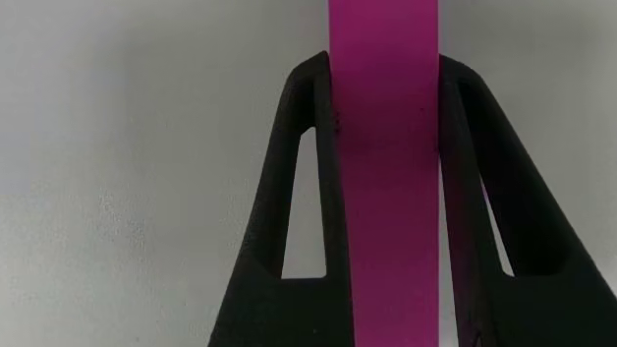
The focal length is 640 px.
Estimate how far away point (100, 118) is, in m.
0.138
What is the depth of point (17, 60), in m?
0.136
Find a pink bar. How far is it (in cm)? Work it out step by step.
Location: (382, 0)
Edges: (331, 77), (438, 74)
Size in pixels = √((438 - 331)² + (77 - 74)²) = 107 px
True size ≈ 1.9 cm
Depth = focal length × true size / size in pixels = 640 × 1.9 / 107 = 11.4 cm
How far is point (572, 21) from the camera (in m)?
0.134
